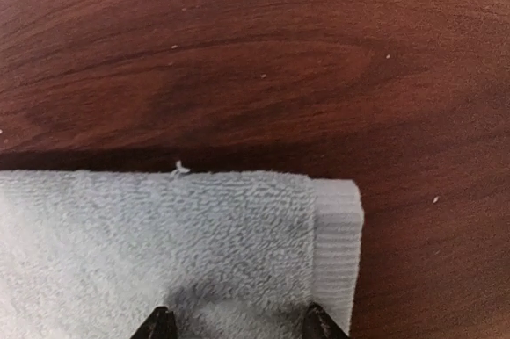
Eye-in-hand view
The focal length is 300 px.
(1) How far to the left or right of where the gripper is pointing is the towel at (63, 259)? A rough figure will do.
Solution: Left: 0.07 m
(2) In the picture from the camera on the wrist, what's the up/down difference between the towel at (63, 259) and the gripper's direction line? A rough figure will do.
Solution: Up: 0.01 m
